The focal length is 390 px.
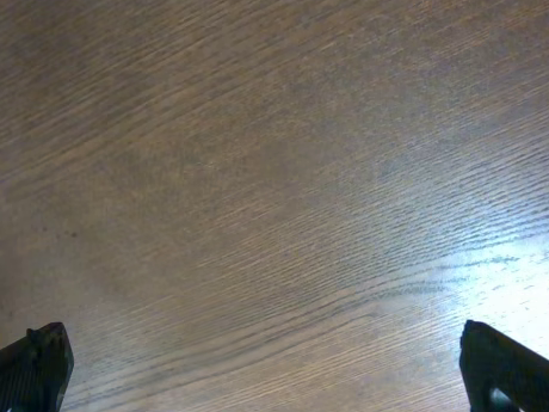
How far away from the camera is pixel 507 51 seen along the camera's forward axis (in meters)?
0.219

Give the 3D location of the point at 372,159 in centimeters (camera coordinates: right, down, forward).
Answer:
(5.9, -2.8, 23.4)

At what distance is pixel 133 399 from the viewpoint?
27.8cm

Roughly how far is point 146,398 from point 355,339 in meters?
0.156

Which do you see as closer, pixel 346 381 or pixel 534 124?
pixel 534 124

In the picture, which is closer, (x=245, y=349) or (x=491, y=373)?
(x=491, y=373)

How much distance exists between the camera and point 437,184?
238mm

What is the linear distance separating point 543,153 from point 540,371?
0.209 metres

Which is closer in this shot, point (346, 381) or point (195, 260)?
point (195, 260)

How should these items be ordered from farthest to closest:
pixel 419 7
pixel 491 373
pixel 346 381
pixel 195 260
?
1. pixel 346 381
2. pixel 195 260
3. pixel 419 7
4. pixel 491 373

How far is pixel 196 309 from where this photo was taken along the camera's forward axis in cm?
26.0

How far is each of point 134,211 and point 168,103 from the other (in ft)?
0.235

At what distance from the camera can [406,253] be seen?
0.249 metres

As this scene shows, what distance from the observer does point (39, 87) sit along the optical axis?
223 millimetres

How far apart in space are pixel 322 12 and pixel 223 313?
19.5 centimetres

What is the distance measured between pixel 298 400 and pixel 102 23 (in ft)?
0.908

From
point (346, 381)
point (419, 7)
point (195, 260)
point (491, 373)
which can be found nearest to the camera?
point (491, 373)

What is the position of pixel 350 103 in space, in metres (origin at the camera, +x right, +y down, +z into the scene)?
(0.044, -0.060, 0.226)

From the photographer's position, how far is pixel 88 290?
0.840ft

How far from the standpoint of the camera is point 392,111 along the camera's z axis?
0.746 feet

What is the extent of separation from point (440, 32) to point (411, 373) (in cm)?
21.9

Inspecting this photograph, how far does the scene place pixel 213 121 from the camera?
0.749 ft

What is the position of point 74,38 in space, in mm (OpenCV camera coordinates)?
(-115, -96, 216)
